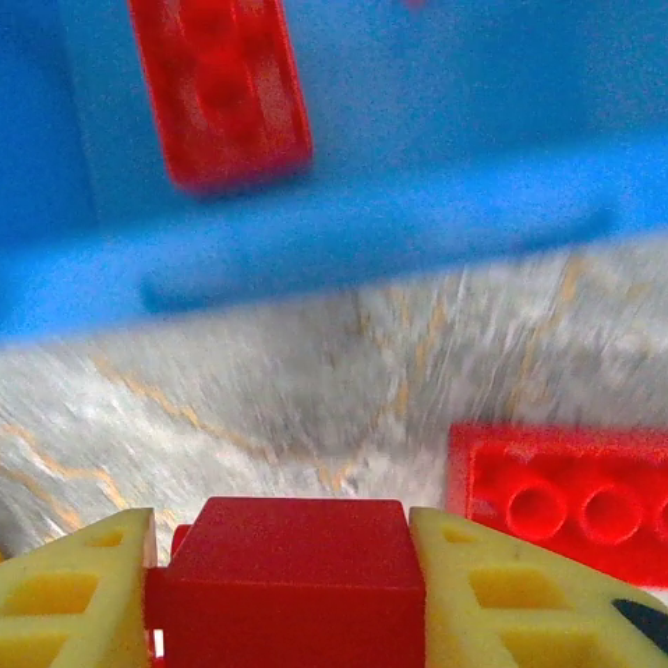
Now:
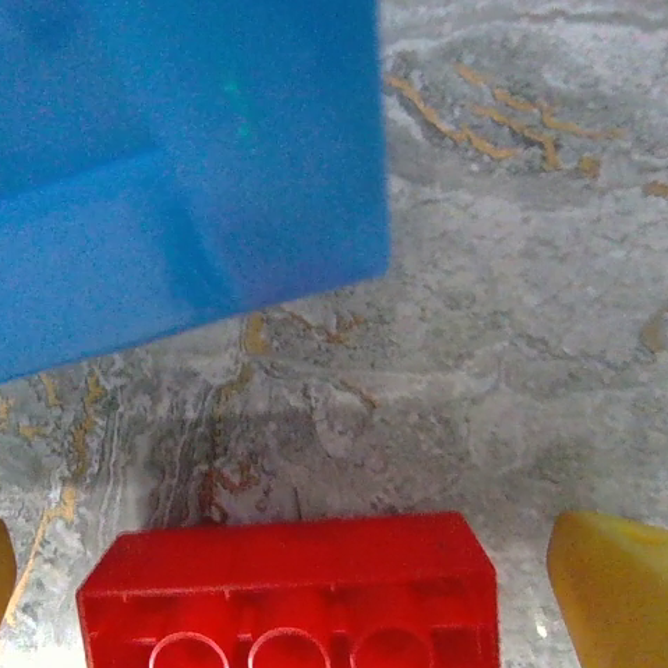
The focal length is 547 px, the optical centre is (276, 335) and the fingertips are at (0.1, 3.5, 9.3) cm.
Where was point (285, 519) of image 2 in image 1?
[570, 428]
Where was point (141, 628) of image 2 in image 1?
[500, 481]
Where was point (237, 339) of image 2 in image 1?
[554, 289]
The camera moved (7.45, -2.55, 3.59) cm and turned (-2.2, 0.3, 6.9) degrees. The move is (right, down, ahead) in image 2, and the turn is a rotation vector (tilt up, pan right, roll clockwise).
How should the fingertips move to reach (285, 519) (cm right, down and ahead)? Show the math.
In image 1: (570, 428)
Lens distortion: small
Corrected for the turn = (570, 428) rotated by (2.2, -0.3, -6.9) degrees = (573, 371)
Shift in x = 573 − 285 = 288 px
Pixels from centre = 573 − 276 = 297 px
Depth = (focal length × move right − pixels from centre × move ahead) / shift = (547 × 7.45 − 297 × 3.59) / 288 = (4075.15 − 1066.23) / 288 = 3008.92 / 288 = 10.4 cm
Right of the camera = (x − centre x) × depth / focal length = (285 − 276) × 10.4 / 547 = 0.2 cm
Down from the camera = (y − centre y) × depth / focal length = (519 − 335) × 10.4 / 547 = 3.5 cm
Offset = (right, down, depth) − fingertips = (0.2, 3.5, 10.4) − (0.1, 3.5, 9.3) = (0.1, 0.0, 1.1) cm
Between the fingers? maybe
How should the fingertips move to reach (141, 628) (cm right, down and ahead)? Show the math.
In image 1: (500, 481)
Lens distortion: small
Corrected for the turn = (500, 481) rotated by (2.2, -0.3, -6.9) degrees = (509, 431)
Shift in x = 509 − 141 = 368 px
Pixels from centre = 509 − 276 = 233 px
Depth = (focal length × move right − pixels from centre × move ahead) / shift = (547 × 7.45 − 233 × 3.59) / 368 = (4075.15 − 836.47) / 368 = 3238.68 / 368 = 8.8 cm
Right of the camera = (x − centre x) × depth / focal length = (141 − 276) × 8.8 / 547 = -2.2 cm
Down from the camera = (y − centre y) × depth / focal length = (628 − 335) × 8.8 / 547 = 4.7 cm
Offset = (right, down, depth) − fingertips = (-2.2, 4.7, 8.8) − (0.1, 3.5, 9.3) = (-2.3, 1.2, -0.5) cm
Between the fingers? maybe
